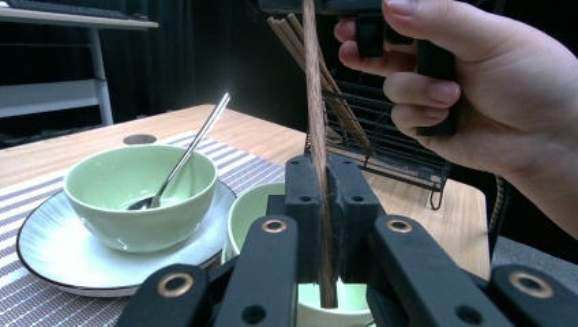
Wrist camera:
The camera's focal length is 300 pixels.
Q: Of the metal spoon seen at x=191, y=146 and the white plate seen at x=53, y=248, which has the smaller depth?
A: The white plate.
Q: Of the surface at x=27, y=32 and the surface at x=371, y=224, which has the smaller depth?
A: The surface at x=371, y=224.
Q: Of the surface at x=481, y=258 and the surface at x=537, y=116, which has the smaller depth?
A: The surface at x=537, y=116.
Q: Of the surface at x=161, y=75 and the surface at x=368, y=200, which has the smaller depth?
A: The surface at x=368, y=200.
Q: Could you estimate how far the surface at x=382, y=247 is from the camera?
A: 66 millimetres.
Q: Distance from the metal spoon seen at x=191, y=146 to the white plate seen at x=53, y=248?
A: 146 millimetres.
